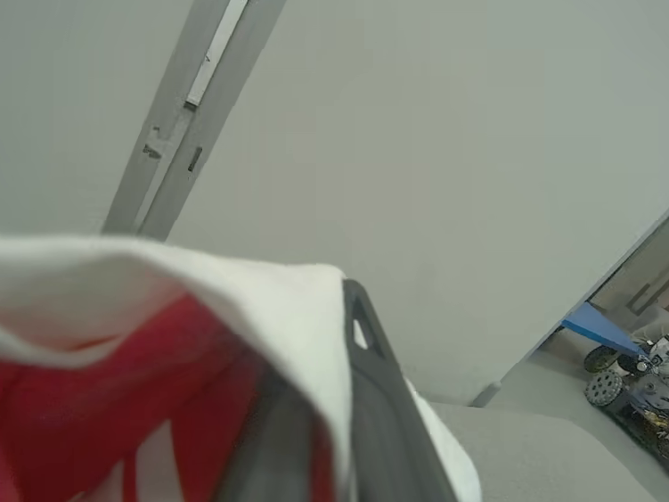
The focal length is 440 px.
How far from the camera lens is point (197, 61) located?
1.623ft

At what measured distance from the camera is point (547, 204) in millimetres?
844

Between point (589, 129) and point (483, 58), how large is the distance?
28.6cm

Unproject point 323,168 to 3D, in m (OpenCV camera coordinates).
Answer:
(-0.016, -0.117, 0.629)

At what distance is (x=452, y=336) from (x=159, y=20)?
818 mm

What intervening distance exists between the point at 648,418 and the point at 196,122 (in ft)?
7.793

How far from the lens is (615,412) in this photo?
2089 millimetres

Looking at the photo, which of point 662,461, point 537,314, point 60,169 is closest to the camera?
point 60,169

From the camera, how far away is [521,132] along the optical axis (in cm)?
72.0

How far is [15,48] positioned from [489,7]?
1.837ft

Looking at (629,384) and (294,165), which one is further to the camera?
(629,384)

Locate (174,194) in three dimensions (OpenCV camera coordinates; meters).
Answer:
(-0.213, -0.074, 0.573)

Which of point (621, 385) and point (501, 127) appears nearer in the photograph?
point (501, 127)

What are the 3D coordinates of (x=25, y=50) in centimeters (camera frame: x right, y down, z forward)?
(-31.5, -20.5, 42.5)

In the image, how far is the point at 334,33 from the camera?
1.732ft

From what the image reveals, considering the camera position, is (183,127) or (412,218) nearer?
(183,127)

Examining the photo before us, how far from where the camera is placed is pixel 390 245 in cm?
76.1

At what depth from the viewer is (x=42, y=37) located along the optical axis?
42.4cm

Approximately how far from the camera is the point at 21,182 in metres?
0.491

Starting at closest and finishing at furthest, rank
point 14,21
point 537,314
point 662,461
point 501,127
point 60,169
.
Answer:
point 14,21 → point 60,169 → point 501,127 → point 537,314 → point 662,461

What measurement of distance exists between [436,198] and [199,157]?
388 mm

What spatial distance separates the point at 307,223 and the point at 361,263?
13.7 cm

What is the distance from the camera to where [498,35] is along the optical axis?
60.7cm
